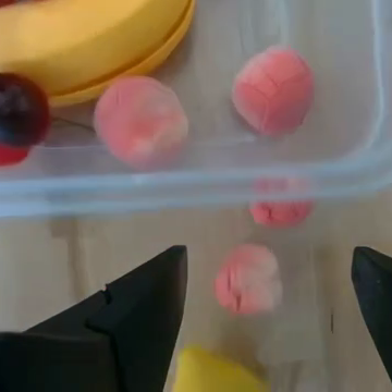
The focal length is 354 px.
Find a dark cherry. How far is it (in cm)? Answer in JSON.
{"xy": [8, 107], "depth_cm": 10.8}
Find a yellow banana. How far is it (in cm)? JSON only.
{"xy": [74, 43], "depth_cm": 11.1}
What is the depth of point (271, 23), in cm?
14.5
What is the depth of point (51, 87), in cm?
11.8
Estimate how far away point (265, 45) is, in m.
0.144
